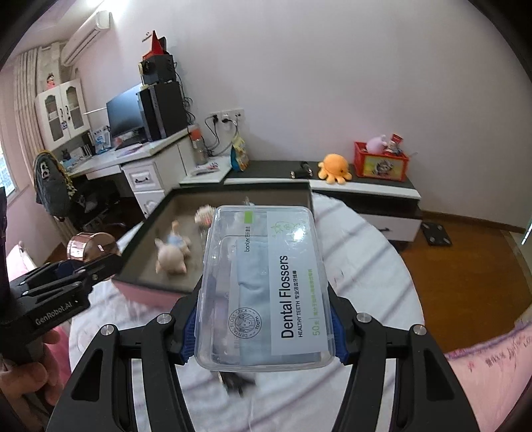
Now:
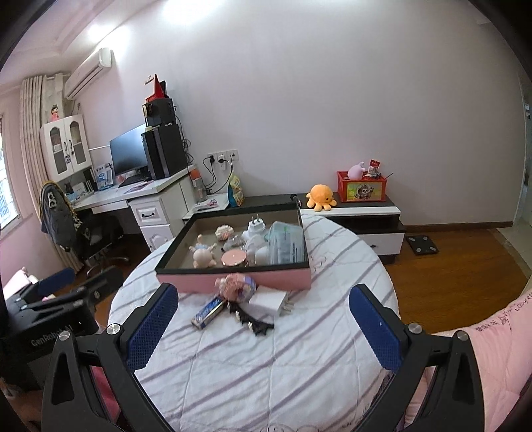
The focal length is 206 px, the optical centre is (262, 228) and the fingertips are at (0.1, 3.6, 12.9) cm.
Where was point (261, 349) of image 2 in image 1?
[233, 412]
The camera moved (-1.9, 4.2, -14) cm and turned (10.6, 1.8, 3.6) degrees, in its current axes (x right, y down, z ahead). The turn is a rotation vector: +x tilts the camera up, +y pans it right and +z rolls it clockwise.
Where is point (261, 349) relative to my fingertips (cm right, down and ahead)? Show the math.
Same point in image 1: (233, 412)
Lens distortion: too large to triangulate
Estimated depth ~ 24.3 cm
Right of the camera ~ -0.1 cm
Down from the camera ~ 16.5 cm
From the fingertips = (right, down, depth) - fingertips = (-0.1, 16.5, 24.3) - (0.1, 3.6, 12.9) = (-0.2, 12.9, 11.4) cm
Between the fingers? no
